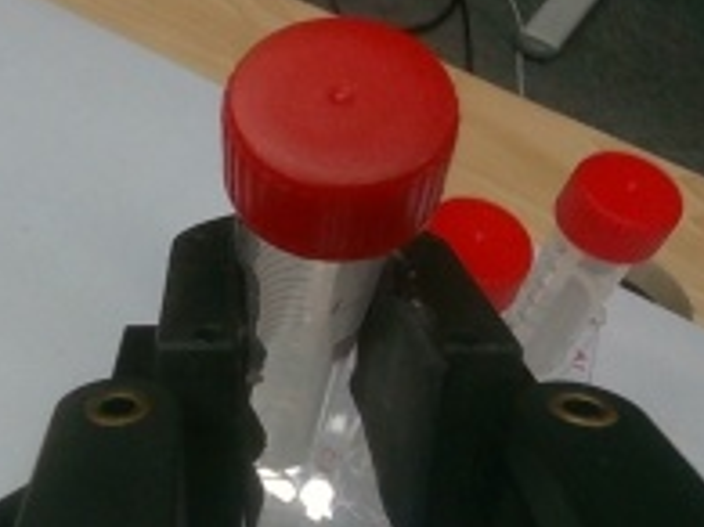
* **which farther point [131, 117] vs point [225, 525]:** point [131, 117]
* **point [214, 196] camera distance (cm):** 30.2
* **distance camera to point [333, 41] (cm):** 6.2
